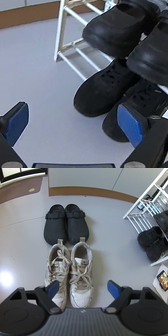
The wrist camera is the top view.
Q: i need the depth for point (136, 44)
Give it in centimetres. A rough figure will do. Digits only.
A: 43
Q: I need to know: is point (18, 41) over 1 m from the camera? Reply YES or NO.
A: NO.
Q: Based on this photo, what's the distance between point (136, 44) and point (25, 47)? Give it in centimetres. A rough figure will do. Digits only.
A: 45
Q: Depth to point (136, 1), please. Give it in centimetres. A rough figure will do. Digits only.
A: 43
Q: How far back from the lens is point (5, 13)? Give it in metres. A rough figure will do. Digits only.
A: 0.74
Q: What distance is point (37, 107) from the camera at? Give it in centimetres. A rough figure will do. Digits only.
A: 58
